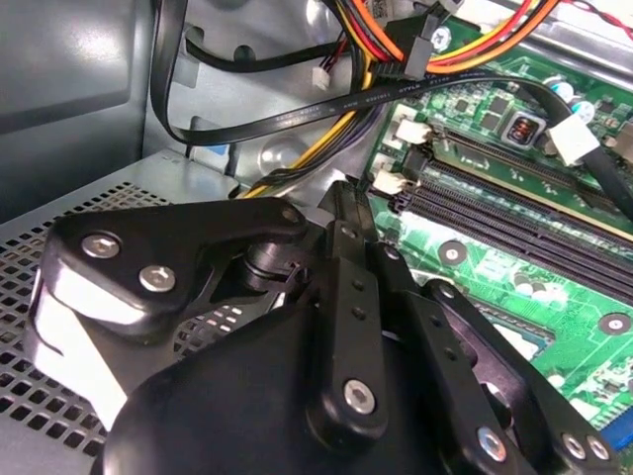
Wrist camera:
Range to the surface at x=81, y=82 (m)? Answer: 0.142 metres
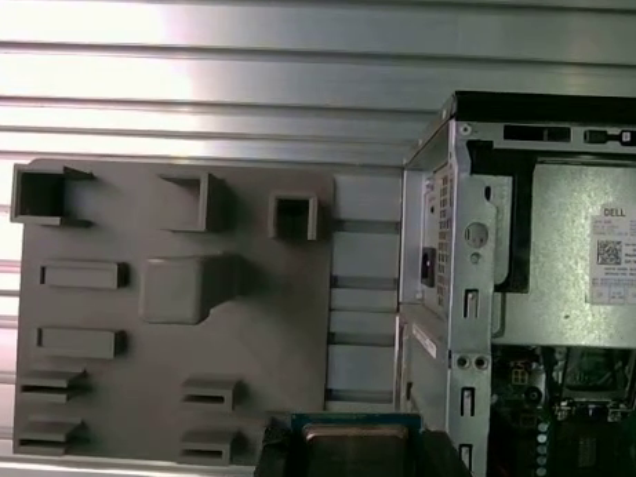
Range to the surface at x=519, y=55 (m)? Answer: 0.384 metres
